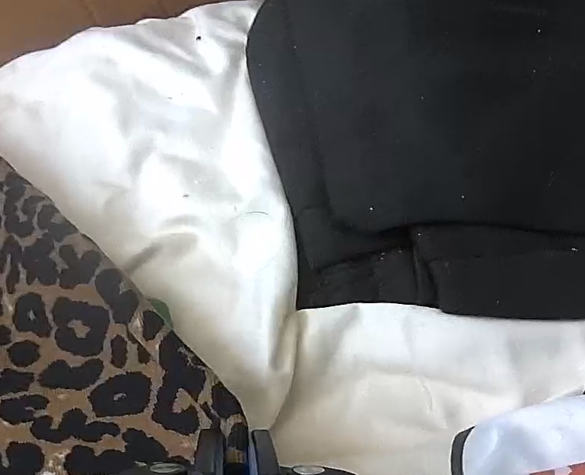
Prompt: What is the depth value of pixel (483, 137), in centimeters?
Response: About 23.7 cm from the camera.

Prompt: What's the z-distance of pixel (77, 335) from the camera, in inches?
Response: Looks like 9.2 in.

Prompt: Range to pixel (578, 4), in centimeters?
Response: I'd estimate 28.8 cm.

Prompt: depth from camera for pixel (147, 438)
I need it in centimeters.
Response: I'd say 20.0 cm.

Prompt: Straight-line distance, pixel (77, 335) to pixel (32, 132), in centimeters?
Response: Just about 18.5 cm.

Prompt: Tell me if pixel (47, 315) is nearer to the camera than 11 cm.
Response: nope

